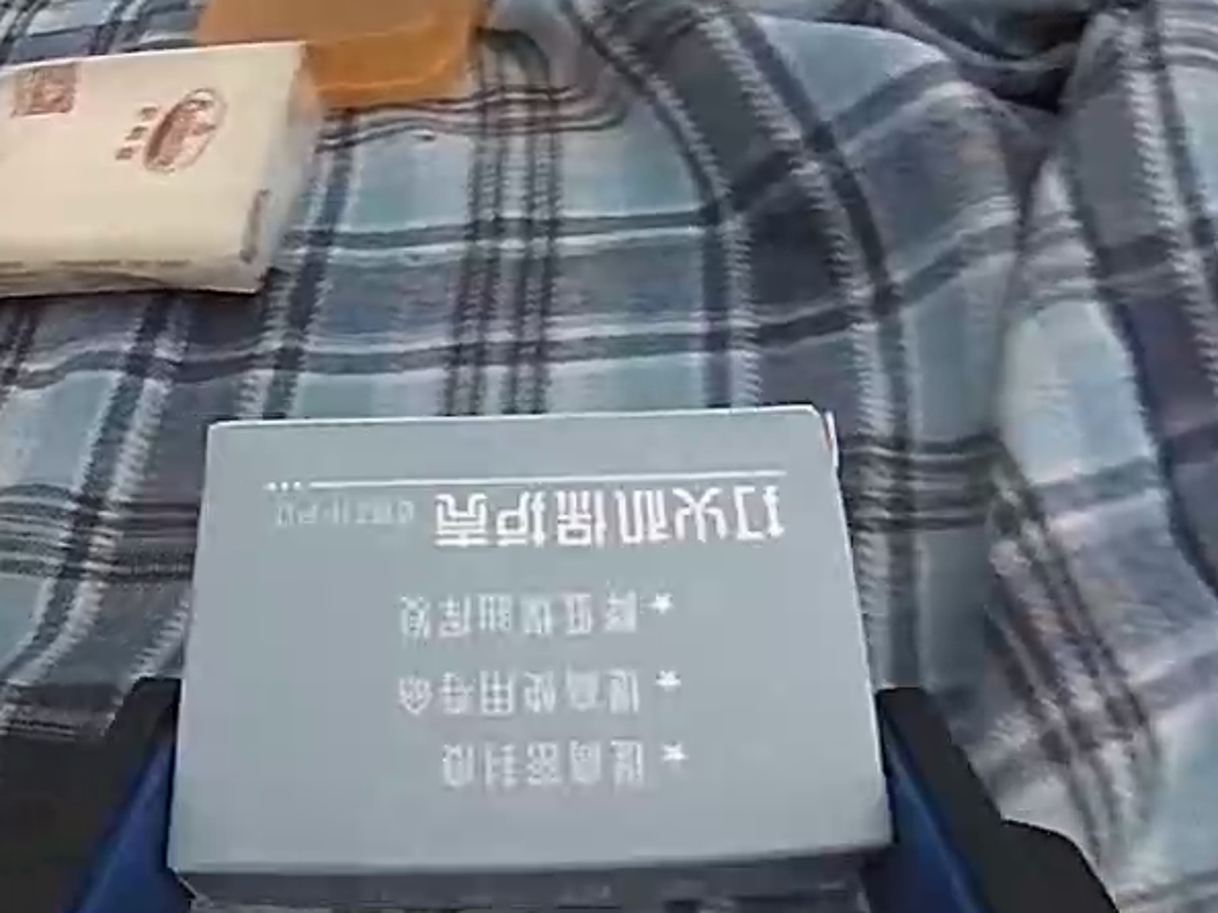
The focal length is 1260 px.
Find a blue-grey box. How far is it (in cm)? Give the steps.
Pixel: (538, 639)
Edges: (185, 655), (863, 634)
Span in the image = √((863 - 185)² + (655 - 634)²) = 678 px
Real span ≈ 6.1 cm
Depth = focal length · real span / span in the image = 1260 · 6.1 / 678 = 11.3 cm
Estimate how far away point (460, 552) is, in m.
0.114
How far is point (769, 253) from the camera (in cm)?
21.9
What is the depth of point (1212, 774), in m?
0.143
